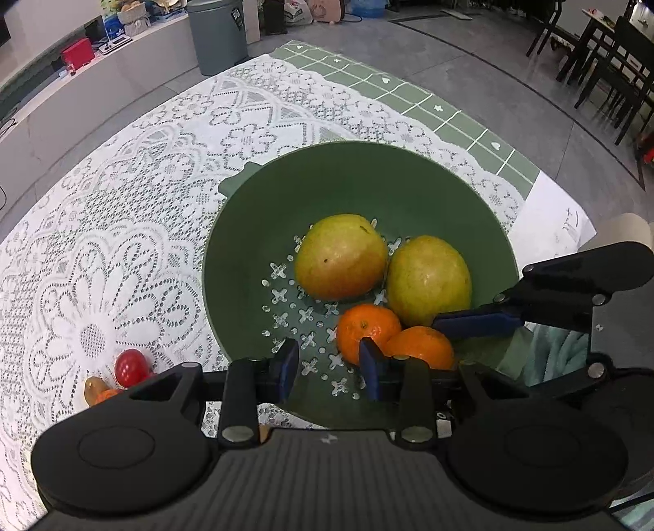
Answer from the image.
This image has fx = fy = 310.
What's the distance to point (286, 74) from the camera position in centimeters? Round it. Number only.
40
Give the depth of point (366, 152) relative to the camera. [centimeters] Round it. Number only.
22
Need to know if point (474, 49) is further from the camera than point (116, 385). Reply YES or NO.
YES
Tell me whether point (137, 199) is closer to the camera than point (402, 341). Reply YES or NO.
NO
